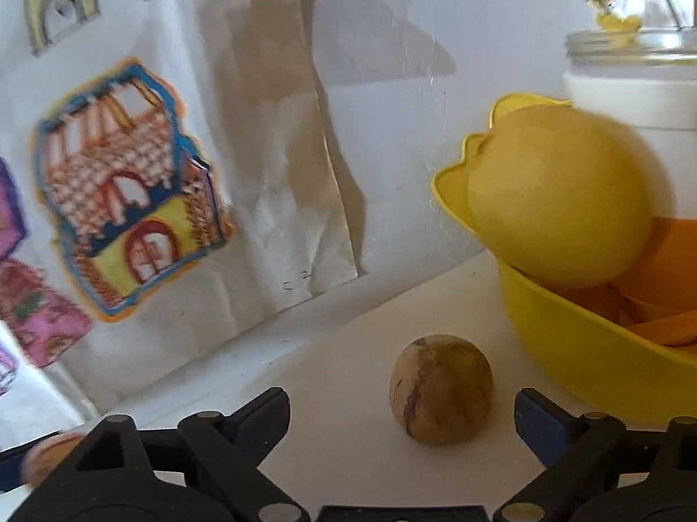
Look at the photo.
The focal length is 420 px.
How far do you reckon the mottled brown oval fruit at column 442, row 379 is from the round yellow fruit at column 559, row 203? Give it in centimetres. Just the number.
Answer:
9.5
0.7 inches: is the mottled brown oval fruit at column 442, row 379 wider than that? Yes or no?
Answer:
Yes
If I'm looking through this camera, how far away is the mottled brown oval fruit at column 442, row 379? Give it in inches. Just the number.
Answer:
6.8
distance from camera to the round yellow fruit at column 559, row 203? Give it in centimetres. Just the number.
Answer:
10.1
